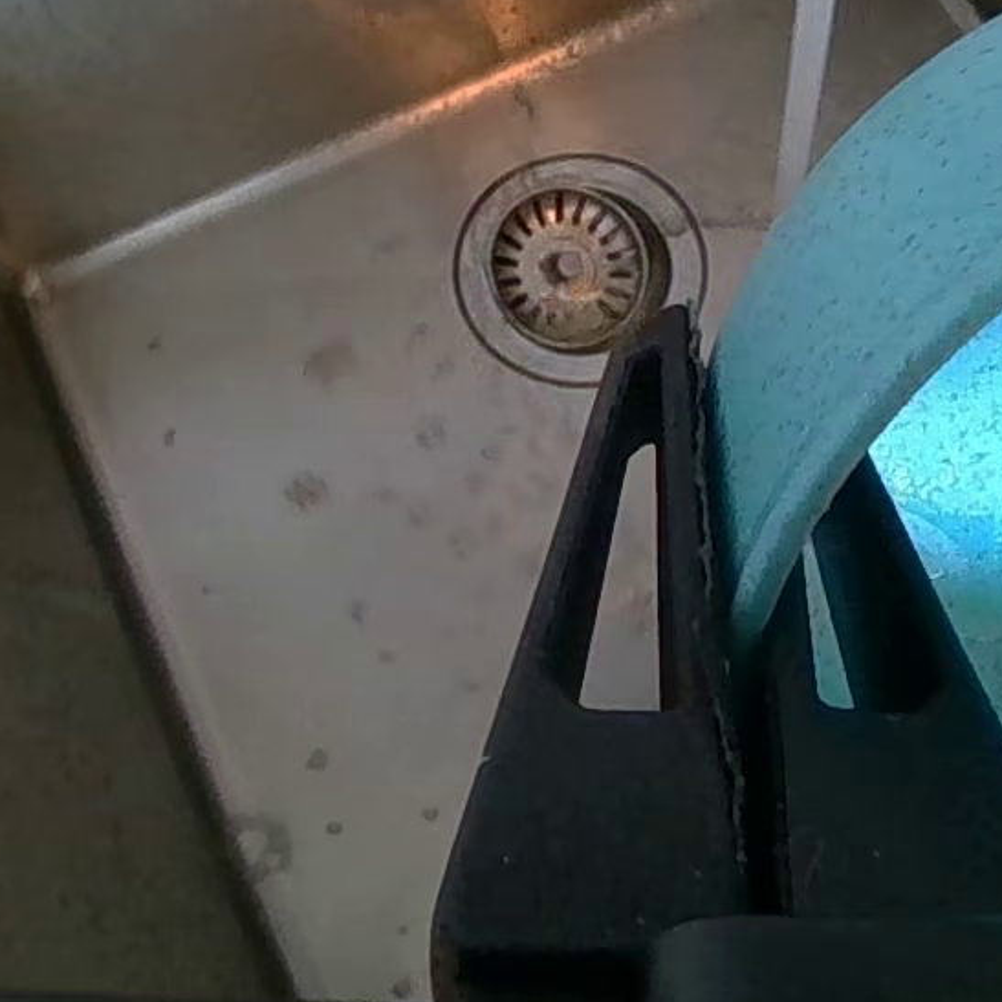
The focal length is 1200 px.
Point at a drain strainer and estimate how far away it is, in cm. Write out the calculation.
Position in the image: (581, 250)
Edge pixels: (476, 333), (670, 187)
Apparent size = sqrt((670 - 476)**2 + (333 - 187)**2) = 243 px
Physical size ~ 12.2 cm
Distance from the camera = focal length * physical size / apparent size = 1200 * 12.2 / 243 = 60.2 cm
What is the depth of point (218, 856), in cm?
45.8
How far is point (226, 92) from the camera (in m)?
0.515
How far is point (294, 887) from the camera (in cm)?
47.8
